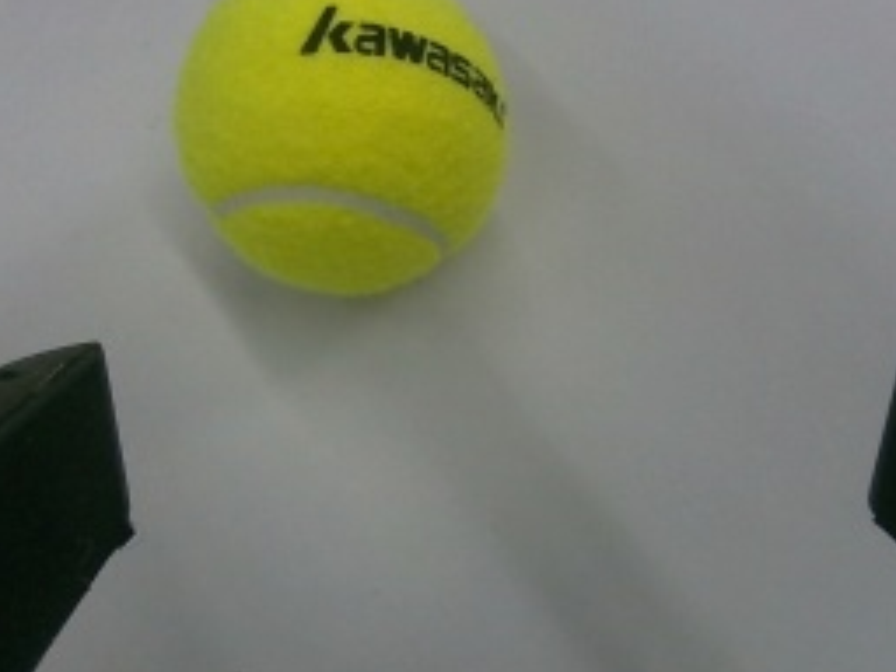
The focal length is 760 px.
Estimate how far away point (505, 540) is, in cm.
16.4
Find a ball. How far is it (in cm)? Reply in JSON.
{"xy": [341, 124], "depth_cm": 12.6}
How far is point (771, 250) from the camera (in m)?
0.185
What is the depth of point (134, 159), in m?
0.194
